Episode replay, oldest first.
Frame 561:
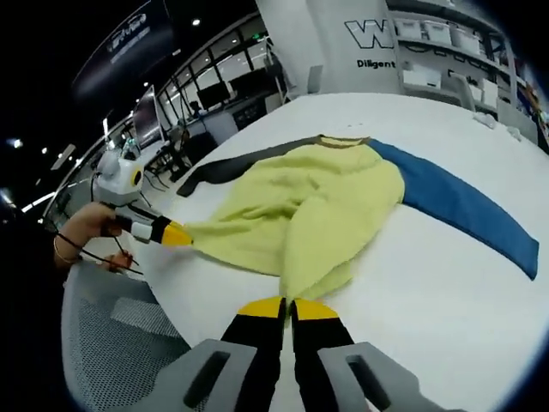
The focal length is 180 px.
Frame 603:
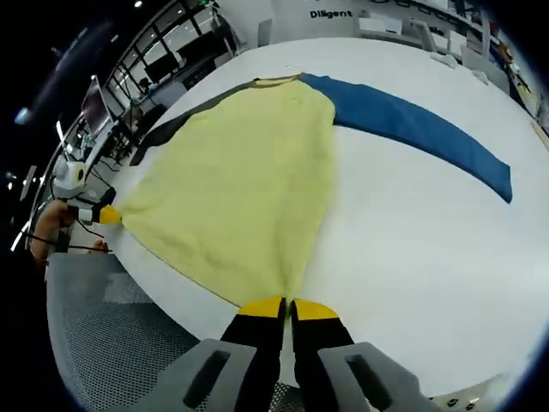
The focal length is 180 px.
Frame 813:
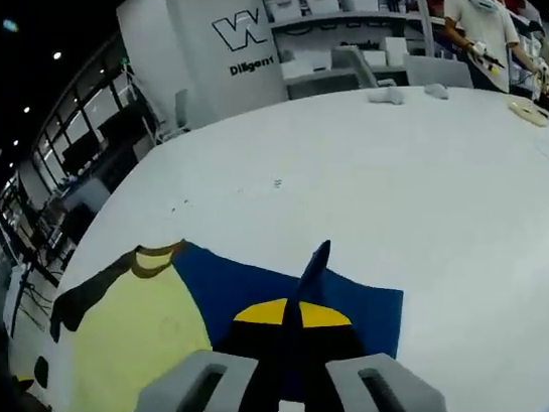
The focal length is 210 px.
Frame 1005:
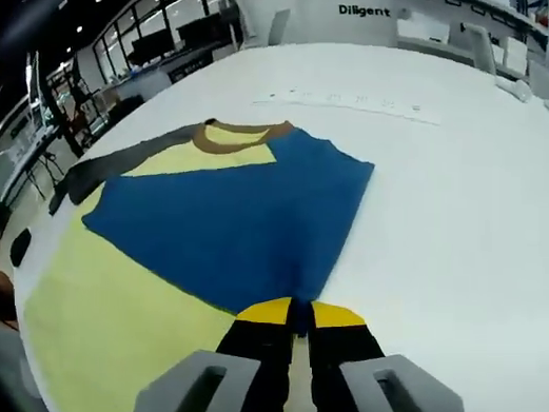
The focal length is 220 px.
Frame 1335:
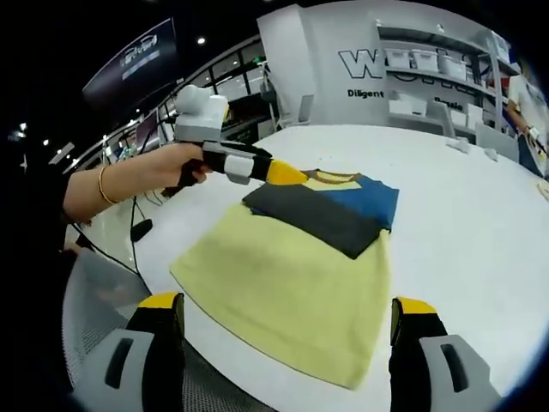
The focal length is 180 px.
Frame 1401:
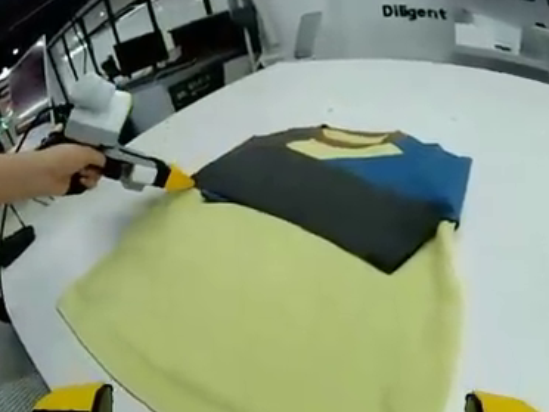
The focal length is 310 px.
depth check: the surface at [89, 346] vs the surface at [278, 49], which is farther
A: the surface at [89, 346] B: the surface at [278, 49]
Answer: B
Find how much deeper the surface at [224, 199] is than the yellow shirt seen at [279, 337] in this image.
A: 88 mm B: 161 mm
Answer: B
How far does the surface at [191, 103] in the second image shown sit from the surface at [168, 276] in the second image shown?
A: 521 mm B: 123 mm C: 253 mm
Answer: A
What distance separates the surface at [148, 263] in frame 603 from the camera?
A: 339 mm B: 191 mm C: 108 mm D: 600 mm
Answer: B
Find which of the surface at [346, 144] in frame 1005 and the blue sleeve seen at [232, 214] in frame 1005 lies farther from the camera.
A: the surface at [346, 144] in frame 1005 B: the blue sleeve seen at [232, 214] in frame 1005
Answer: A
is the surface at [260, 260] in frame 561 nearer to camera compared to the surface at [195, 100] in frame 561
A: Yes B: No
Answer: A
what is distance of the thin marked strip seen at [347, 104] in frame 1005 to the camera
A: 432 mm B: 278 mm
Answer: B
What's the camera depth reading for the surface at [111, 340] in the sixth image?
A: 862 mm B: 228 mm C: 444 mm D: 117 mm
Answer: B
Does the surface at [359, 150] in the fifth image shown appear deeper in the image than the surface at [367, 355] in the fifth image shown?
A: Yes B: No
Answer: A
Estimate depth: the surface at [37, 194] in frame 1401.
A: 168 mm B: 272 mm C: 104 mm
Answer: B
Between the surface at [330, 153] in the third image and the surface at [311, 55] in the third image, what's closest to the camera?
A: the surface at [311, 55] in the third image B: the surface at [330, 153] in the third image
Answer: B
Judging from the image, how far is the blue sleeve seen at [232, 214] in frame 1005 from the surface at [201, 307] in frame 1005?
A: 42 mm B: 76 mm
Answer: B
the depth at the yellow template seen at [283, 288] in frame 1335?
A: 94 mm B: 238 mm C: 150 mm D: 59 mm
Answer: B
